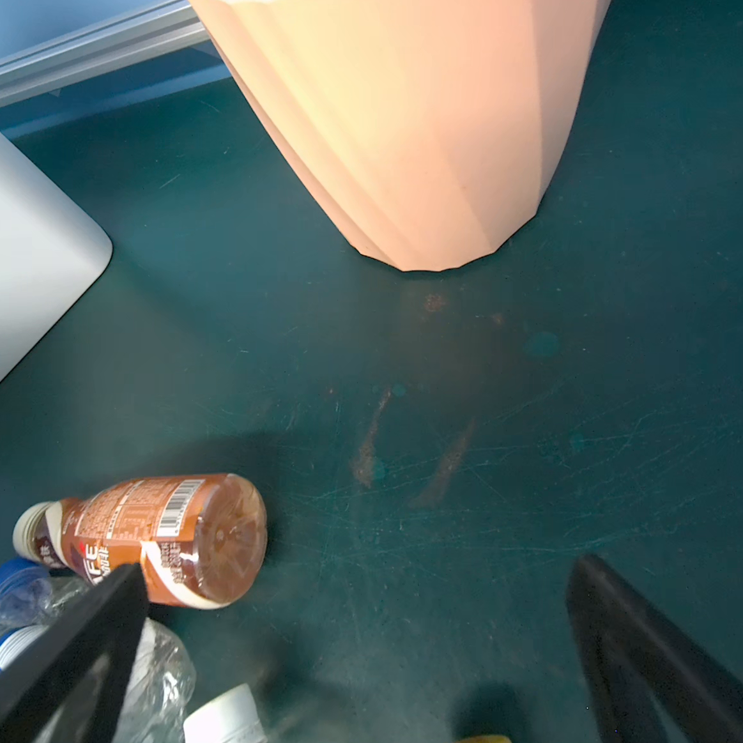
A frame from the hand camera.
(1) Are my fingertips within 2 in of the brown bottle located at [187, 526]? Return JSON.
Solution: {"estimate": false}
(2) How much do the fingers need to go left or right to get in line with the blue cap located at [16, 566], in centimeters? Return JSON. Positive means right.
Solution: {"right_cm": -19.4}
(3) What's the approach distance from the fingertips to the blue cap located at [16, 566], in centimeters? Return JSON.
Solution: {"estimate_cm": 11.6}
